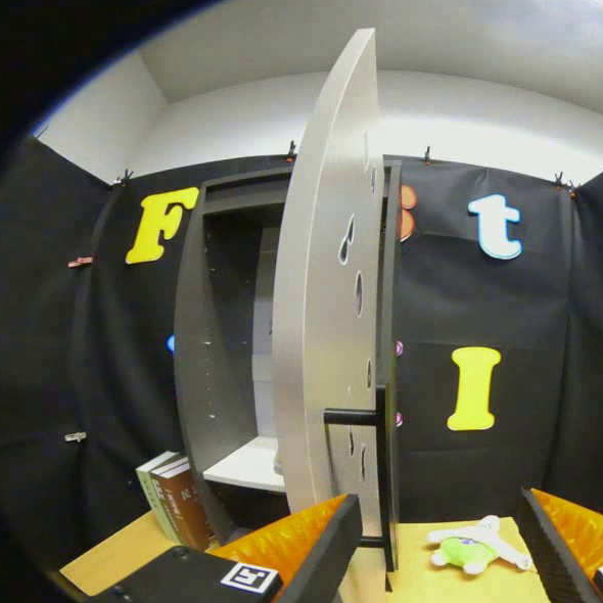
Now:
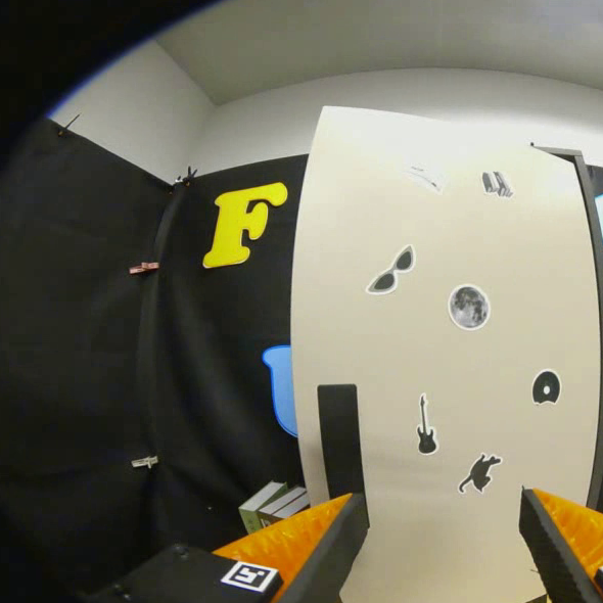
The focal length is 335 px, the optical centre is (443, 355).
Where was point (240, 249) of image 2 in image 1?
[156, 248]
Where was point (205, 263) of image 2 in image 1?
[128, 259]
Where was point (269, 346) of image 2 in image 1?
[172, 334]
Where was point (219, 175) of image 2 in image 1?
[150, 177]
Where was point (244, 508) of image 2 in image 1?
[140, 469]
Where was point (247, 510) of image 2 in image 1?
[142, 471]
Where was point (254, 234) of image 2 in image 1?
[168, 234]
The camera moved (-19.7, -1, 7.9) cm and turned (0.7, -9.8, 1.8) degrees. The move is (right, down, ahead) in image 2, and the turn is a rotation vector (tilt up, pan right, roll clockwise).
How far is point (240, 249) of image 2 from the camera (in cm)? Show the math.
Same point in image 1: (156, 248)
Lens distortion: too large to triangulate
Depth by eye ~ 73.4 cm
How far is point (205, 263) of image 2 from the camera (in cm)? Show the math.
Same point in image 1: (128, 259)
Lens distortion: too large to triangulate
Depth by eye ~ 72.6 cm
